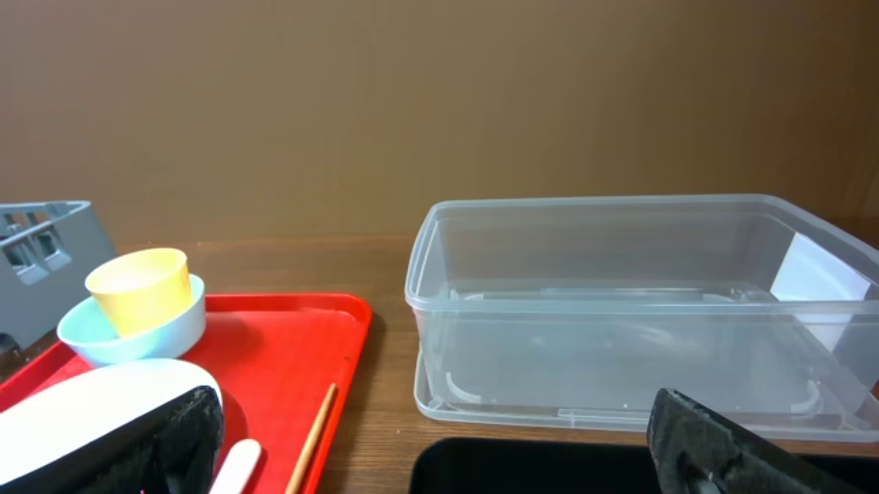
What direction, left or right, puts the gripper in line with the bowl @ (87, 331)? left
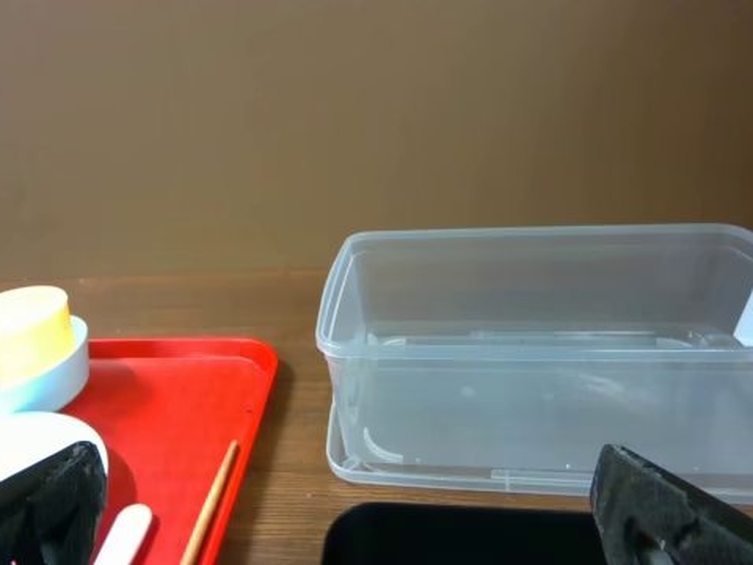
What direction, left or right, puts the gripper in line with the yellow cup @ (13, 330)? left
